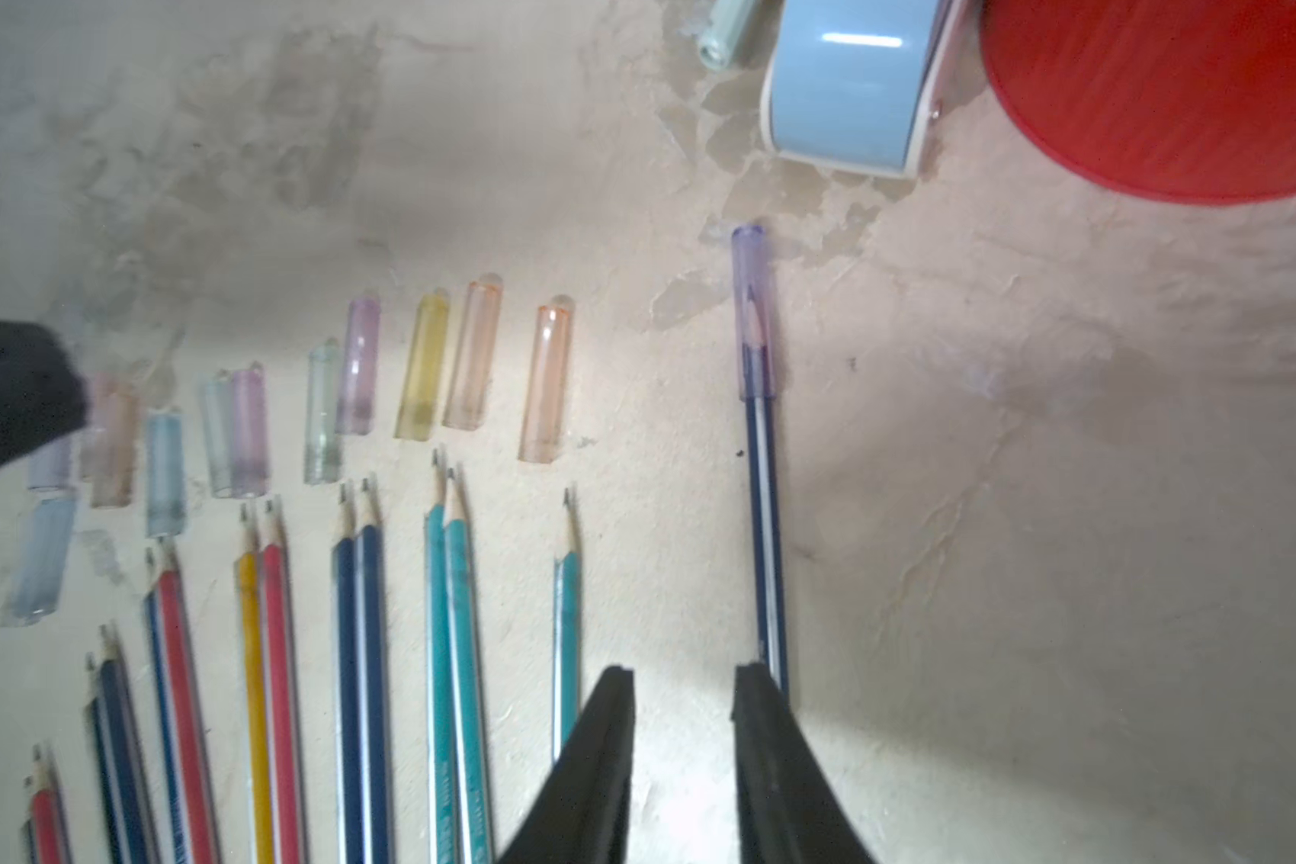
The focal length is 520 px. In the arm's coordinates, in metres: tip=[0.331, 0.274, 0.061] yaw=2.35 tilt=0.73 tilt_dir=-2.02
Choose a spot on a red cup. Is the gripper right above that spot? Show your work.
Red cup: pixel (1188, 75)
Where the gripper would land: (740, 648)
Error right in the picture ≈ 0.097 m
Error up in the picture ≈ 0.108 m
Picture right, in the arm's axes = (cos(yaw), sin(yaw)) = (cos(2.35), sin(2.35)) = (-0.703, 0.711)
Picture up, in the arm's axes = (-sin(yaw), cos(yaw)) = (-0.711, -0.703)
Move = error right × picture right + error up × picture up = 0.097 × (-0.703, 0.711) + 0.108 × (-0.711, -0.703) = (-0.145, -0.007) m
Goal = tip + move = (0.331, 0.274) + (-0.145, -0.007) = (0.186, 0.267) m
Length of the move = √((-0.145)² + (-0.007)²) = 0.145 m
Lined up (within 0.02 m)? 0.145 ≥ 0.02, so no
